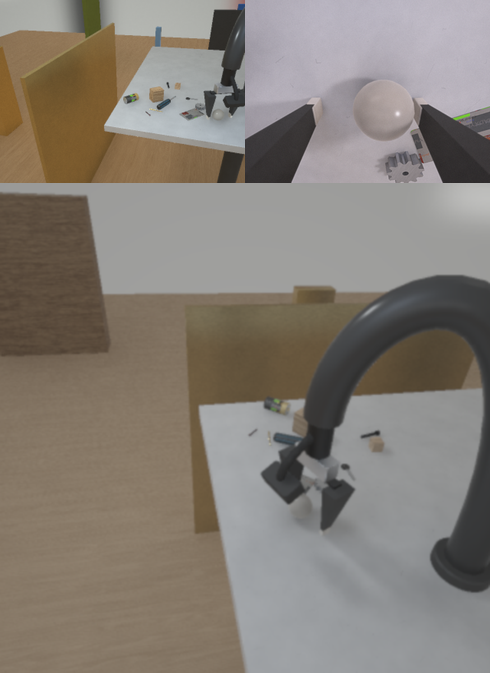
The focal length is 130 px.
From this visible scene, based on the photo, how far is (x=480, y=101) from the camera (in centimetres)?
11.7

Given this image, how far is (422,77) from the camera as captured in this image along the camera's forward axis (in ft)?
0.35

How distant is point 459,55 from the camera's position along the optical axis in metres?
0.10

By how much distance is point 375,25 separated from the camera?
0.295 feet

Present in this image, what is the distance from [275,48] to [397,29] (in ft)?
0.29

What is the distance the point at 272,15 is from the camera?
0.286 ft

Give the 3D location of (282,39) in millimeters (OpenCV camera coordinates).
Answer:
(-60, -37, 94)

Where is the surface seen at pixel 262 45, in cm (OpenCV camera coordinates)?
(-7.6, -3.3, 9.6)

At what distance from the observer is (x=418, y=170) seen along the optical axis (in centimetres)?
14.1

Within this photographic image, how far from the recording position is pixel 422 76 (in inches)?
4.18

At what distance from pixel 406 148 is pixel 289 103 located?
125 millimetres

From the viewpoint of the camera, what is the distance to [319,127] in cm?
13.0

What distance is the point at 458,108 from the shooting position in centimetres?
12.0

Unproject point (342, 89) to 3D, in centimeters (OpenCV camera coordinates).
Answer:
(-2.1, -0.2, 11.1)

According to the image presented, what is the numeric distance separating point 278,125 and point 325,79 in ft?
0.16
